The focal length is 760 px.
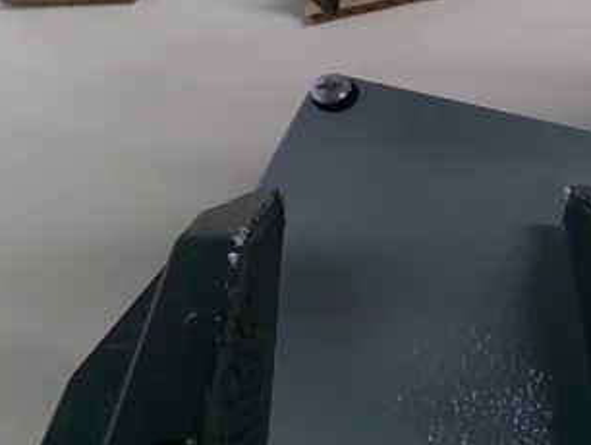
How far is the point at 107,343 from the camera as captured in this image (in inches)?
2.80

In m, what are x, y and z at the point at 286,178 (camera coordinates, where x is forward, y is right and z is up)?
(0.118, -0.001, 0.007)

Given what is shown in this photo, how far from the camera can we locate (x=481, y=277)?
0.101 metres

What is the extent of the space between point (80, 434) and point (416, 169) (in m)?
0.066

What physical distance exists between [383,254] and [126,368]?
0.158 feet

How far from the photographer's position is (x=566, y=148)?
0.111m

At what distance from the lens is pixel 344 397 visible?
9.7cm

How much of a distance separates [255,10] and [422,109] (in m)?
0.117

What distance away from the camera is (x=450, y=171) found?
112 mm

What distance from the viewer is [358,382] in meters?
0.097

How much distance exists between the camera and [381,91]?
124 mm

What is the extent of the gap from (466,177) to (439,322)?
0.024 meters

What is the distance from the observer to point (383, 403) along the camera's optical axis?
0.095 m

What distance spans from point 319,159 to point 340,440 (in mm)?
43

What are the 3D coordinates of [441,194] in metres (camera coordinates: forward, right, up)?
(0.110, 0.021, 0.004)

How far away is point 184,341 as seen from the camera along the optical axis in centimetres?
6.7

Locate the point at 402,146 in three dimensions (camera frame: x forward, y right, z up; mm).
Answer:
(117, 17, 12)
